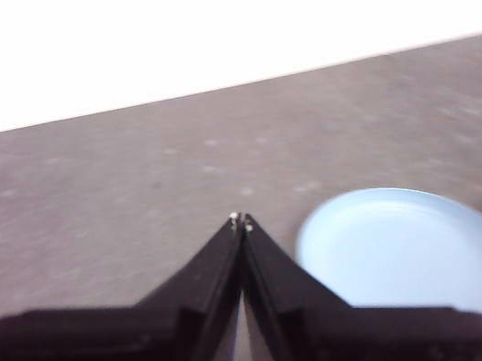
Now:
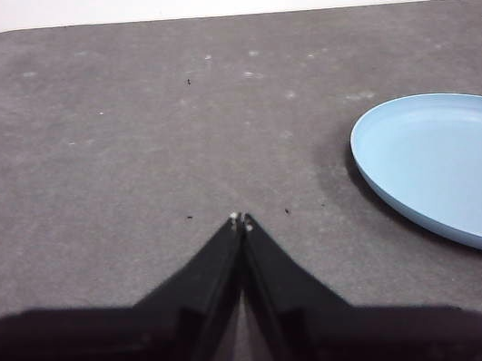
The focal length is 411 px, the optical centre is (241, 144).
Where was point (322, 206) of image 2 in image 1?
hidden
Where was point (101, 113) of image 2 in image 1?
[81, 235]
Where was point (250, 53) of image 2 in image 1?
[208, 142]
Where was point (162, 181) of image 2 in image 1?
hidden
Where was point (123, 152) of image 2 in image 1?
[107, 280]
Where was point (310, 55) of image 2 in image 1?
[261, 140]
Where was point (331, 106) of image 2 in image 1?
[282, 201]
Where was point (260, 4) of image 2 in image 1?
[212, 82]
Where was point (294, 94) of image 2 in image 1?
[250, 190]
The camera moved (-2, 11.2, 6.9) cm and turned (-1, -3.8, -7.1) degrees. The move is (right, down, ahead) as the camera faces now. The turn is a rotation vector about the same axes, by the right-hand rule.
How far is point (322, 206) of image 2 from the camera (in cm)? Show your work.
In image 1: hidden, so can't triangulate
Depth by eye ~ 31.1 cm
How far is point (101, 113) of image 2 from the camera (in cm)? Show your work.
In image 1: (81, 235)
Lens distortion: small
Without the rotation = (81, 235) rotated by (1, 3.8, 7.1) degrees = (103, 207)
Disparity in y = 207 - 113 = 94 px
Pixels from centre = 207 - 144 = 63 px
Depth = (focal length * move down - pixels from centre * move ahead) / disparity = (411 * 11.2 - 63 * 6.9) / 94 = (4603.2 - 434.7) / 94 = 4168.5 / 94 = 44.3 cm
